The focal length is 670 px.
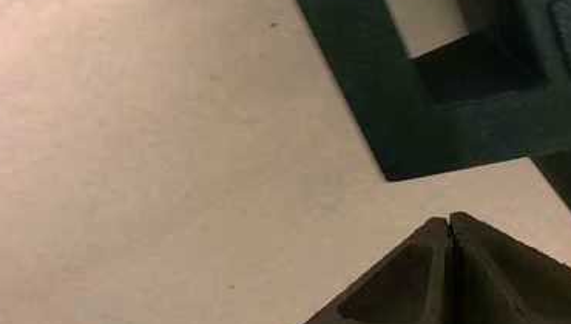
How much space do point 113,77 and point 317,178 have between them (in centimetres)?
7.1

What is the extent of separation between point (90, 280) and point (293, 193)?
75 millimetres

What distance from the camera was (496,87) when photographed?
0.128 m

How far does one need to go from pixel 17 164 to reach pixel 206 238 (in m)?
0.063

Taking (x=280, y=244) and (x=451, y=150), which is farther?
(x=280, y=244)

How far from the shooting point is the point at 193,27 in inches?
8.14

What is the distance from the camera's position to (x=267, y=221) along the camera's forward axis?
0.774ft

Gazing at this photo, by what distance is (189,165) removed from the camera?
8.91 inches

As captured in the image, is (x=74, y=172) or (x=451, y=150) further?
(x=74, y=172)

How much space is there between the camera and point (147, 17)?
0.674ft

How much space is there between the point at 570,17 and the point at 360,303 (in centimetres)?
6.7

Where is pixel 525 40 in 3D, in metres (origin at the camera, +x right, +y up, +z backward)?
(0.047, 0.024, -0.124)

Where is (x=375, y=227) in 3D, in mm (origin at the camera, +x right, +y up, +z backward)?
(33, -23, -238)

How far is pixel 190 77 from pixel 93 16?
0.106 ft

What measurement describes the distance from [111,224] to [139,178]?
0.065 feet

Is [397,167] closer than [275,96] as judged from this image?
Yes

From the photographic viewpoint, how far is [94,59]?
8.30 inches

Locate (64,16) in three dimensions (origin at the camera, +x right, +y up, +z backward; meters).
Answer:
(-0.063, 0.043, -0.205)

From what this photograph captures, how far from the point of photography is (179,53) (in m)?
0.210

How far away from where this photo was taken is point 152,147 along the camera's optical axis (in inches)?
8.79

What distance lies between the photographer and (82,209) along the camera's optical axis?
23.3 centimetres
